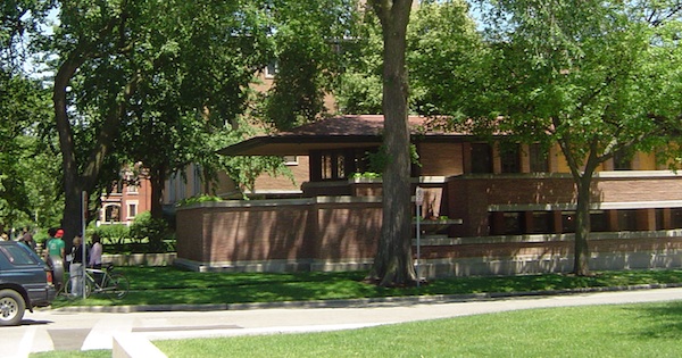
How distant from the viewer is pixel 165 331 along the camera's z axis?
618 inches

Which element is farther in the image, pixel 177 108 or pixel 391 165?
pixel 177 108

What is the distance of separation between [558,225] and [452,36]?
1080cm

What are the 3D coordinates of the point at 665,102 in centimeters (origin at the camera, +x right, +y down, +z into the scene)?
(967, -227, 2466)

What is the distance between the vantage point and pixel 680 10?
2786 centimetres

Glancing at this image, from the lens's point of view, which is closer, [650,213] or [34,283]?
[34,283]

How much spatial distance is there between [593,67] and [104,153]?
18.8 m

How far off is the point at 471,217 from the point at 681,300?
14652mm

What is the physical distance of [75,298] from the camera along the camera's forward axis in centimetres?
2230

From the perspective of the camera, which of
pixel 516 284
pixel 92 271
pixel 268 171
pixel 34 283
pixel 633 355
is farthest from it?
pixel 268 171

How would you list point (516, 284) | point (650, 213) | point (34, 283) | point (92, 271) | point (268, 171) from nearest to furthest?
point (34, 283), point (92, 271), point (516, 284), point (650, 213), point (268, 171)

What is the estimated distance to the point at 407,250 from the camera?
24984mm

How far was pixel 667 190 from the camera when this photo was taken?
113 feet

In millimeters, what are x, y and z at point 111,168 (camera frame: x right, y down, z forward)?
(-10898, -487, 39375)

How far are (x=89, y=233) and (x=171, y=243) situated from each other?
10.5m

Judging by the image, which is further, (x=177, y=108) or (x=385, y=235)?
(x=177, y=108)

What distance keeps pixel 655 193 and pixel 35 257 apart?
25521 mm

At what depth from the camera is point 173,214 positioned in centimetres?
5866

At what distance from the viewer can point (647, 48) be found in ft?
83.8

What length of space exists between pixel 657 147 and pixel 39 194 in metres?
49.7

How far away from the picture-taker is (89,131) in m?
37.8

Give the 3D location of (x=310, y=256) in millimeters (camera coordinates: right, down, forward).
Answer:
(-1107, 2840, 30406)

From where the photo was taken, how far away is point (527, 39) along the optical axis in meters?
20.3
